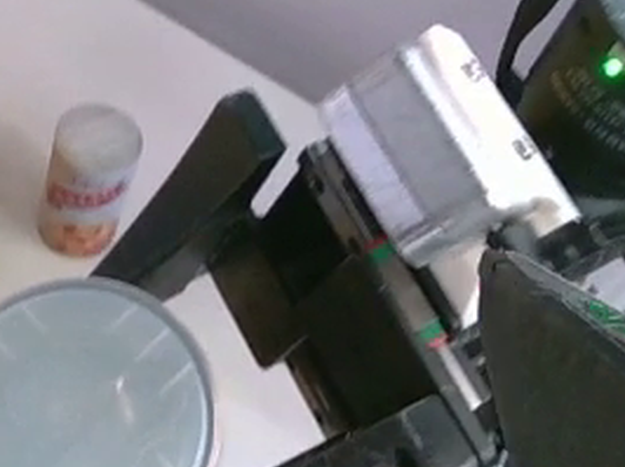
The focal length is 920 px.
Prompt: In the actual world, point (468, 355) is how far from point (238, 353)?
[A] 357 mm [B] 244 mm [C] 167 mm [D] 521 mm
Response: D

Prompt: What distance separates point (442, 1) from point (167, 325)?
[A] 2823 mm [B] 1429 mm [C] 724 mm
Response: C

Prompt: Please estimate how far point (539, 106) lies from point (38, 437).
[A] 687 mm [B] 162 mm [C] 1415 mm [D] 333 mm
Response: B

